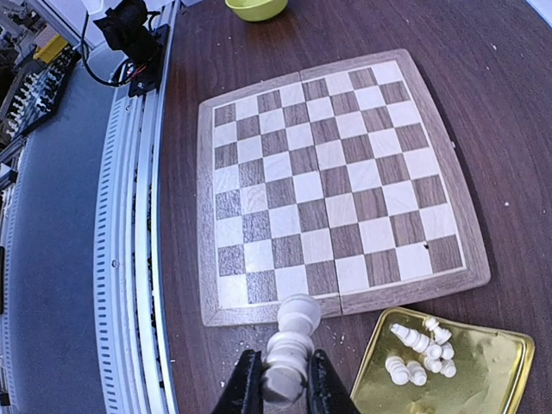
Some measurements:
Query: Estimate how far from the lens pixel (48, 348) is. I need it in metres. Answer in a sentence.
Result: It's 0.348 meters away.
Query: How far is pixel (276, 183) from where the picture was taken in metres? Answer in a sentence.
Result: It's roughly 0.305 meters from the lens.
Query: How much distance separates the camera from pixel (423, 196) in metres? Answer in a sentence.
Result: Its depth is about 0.256 meters.
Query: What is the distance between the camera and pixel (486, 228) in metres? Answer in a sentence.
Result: I'd estimate 0.253 meters.
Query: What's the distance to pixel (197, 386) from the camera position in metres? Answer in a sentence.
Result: It's about 0.281 meters away.
